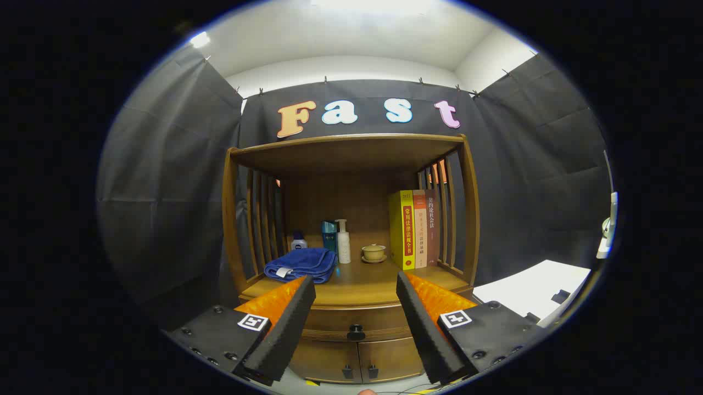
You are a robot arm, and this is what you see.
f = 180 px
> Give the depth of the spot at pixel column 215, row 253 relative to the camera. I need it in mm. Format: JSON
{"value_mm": 689}
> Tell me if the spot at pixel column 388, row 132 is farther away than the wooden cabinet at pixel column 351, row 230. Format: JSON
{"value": true}
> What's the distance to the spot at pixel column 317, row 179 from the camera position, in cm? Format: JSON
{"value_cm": 69.8}
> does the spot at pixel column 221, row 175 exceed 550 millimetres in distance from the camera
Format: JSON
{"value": true}
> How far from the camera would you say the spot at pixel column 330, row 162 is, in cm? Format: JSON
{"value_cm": 51.3}
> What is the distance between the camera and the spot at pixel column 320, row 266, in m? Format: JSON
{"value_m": 0.456}
